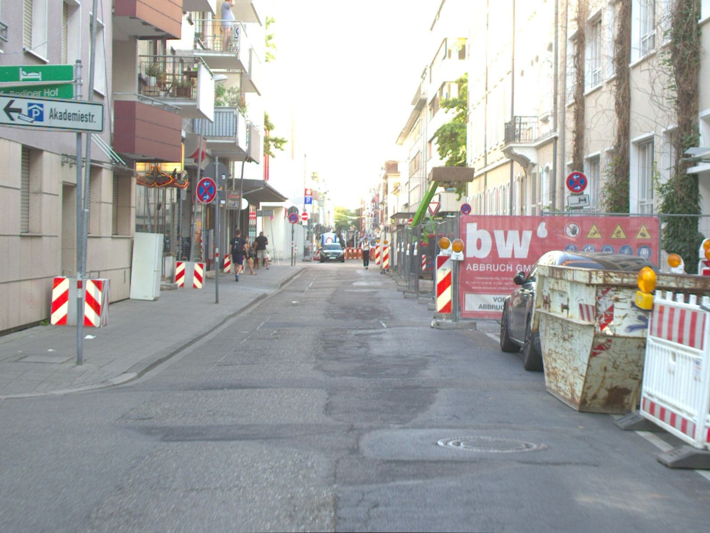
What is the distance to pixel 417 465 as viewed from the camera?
996cm

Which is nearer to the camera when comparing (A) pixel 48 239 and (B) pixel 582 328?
(B) pixel 582 328

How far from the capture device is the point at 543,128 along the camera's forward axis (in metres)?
55.6

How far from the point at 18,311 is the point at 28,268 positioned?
8.71 ft

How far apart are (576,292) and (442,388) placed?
2.05 m

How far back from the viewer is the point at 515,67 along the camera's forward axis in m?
66.5

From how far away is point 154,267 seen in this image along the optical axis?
33942 mm

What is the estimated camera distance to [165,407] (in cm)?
1339

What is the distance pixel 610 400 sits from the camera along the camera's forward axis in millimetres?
13076

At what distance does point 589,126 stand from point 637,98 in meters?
7.19

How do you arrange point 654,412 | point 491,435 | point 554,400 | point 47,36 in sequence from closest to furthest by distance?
point 491,435 < point 654,412 < point 554,400 < point 47,36

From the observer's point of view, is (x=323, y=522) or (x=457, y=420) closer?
(x=323, y=522)

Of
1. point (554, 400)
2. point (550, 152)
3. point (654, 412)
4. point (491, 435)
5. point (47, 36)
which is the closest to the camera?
point (491, 435)

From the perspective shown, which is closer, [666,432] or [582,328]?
[666,432]

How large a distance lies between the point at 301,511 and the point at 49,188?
16702 mm

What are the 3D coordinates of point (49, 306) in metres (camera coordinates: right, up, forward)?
(-4.91, -0.63, 24.46)

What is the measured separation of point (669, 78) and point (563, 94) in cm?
1772

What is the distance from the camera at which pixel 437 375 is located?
658 inches

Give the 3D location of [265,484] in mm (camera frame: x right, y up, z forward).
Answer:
(-537, -1301, 9140)

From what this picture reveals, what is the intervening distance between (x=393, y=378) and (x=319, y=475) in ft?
23.1

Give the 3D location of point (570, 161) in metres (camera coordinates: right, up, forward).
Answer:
(6.90, 3.35, 48.53)

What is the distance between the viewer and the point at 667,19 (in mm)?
36251

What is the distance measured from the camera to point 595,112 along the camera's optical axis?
43.7 m
